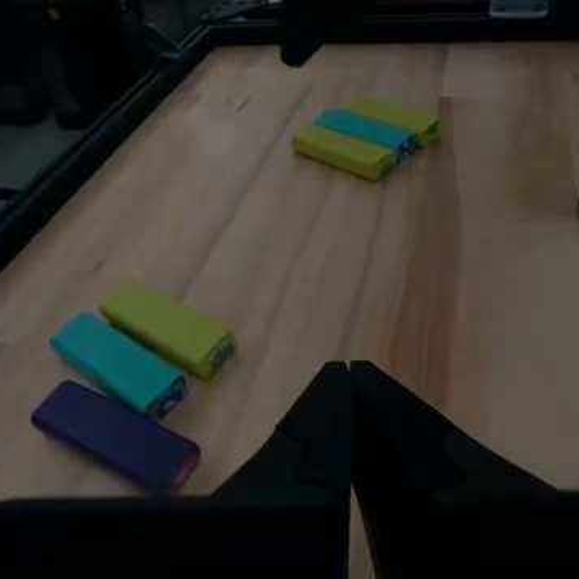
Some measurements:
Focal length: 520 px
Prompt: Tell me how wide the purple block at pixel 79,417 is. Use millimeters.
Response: 24 millimetres.

